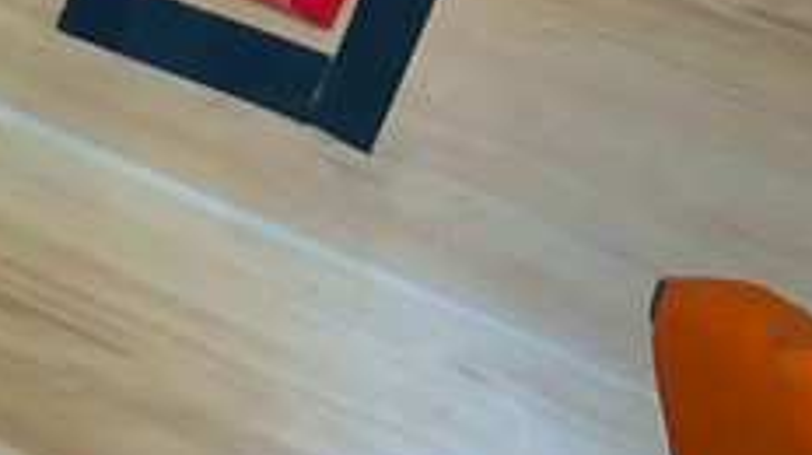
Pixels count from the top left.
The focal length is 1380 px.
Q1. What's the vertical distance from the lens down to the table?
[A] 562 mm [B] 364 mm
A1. B

